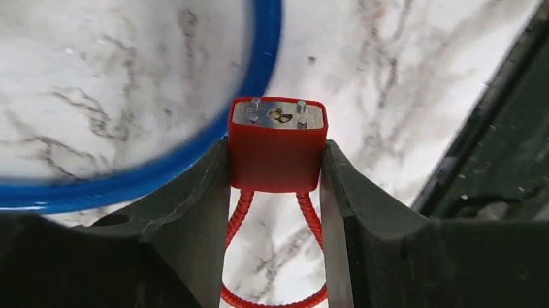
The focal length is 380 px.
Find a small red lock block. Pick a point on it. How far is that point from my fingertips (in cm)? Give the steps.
Where the fingertips would meet: at (278, 149), depth ≈ 14.9 cm
Small red lock block: at (275, 133), depth ≈ 12.2 cm
Ahead = object depth − fingertip depth = 12.2 − 14.9 = -2.7 cm
Right of the fingertips ≈ 0.0 cm
Down from the fingertips ≈ -0.9 cm
Total distance = √(ahead² + right² + down²) = √((-2.7)² + 0.0² + (-0.9)²) = 2.8 cm
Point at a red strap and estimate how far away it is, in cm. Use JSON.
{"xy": [245, 207], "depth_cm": 14.0}
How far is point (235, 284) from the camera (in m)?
0.267
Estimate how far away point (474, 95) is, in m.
0.223
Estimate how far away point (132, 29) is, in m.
0.141
